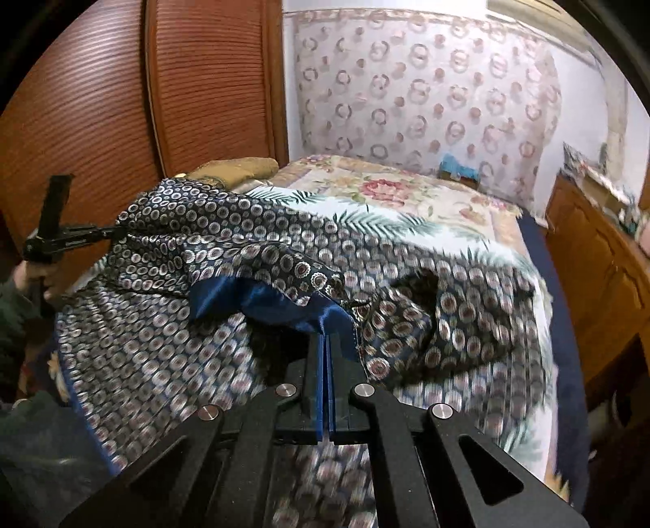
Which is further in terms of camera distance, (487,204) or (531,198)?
(531,198)

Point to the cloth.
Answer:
(202, 243)

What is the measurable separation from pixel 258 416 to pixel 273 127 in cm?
143.4

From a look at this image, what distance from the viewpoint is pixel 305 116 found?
79.04 inches

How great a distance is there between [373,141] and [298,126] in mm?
732

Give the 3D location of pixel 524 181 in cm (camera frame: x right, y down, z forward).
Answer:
(163.0, -78.4, 142.3)

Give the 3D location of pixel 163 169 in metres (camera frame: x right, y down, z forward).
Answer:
(-0.589, -0.405, 0.738)

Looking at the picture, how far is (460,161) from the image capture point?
165.2 centimetres

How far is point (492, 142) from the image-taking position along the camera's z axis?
1407 millimetres

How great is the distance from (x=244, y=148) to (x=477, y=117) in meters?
1.703

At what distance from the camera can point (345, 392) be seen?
7.8cm

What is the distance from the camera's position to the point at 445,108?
4.749 ft

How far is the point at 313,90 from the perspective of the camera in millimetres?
1802

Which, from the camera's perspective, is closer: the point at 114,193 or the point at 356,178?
the point at 114,193

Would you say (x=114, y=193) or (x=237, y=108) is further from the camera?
(x=237, y=108)

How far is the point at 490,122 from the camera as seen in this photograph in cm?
132.4

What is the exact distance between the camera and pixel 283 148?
4.369 feet

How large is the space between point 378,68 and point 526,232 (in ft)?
5.401
